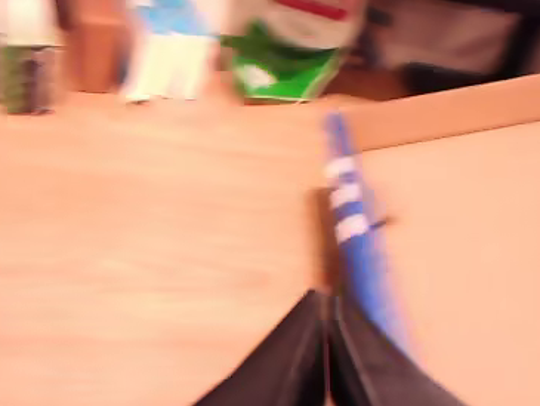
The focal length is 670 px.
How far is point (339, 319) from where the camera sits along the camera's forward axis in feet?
0.38

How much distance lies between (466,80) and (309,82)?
6.64 inches

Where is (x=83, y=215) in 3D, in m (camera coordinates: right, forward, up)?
(-0.106, 0.390, -0.007)

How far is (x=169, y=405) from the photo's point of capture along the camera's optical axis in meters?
0.29

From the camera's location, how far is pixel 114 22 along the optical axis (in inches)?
19.49

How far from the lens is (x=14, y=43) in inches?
17.11

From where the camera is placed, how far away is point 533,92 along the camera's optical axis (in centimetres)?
38.1

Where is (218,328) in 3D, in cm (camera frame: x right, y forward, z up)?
(-2.5, 33.6, -6.2)

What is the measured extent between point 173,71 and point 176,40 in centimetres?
2.4

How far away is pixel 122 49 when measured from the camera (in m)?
0.50

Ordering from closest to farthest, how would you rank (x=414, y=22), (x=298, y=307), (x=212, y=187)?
(x=298, y=307) < (x=212, y=187) < (x=414, y=22)

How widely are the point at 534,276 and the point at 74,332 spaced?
0.701 ft

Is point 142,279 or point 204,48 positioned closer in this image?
point 142,279

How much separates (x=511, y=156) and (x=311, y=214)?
130 mm

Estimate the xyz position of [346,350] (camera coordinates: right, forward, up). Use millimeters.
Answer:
(12, 104, -23)

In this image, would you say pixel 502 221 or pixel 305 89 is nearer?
pixel 502 221

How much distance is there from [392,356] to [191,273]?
0.27 m

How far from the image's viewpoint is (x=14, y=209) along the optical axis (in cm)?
38.4

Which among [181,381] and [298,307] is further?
[181,381]

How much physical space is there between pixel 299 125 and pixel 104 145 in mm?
156

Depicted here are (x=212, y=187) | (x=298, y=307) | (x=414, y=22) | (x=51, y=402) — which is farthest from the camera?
(x=414, y=22)

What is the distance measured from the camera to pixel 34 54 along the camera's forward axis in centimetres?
43.8

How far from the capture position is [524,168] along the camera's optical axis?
14.23 inches
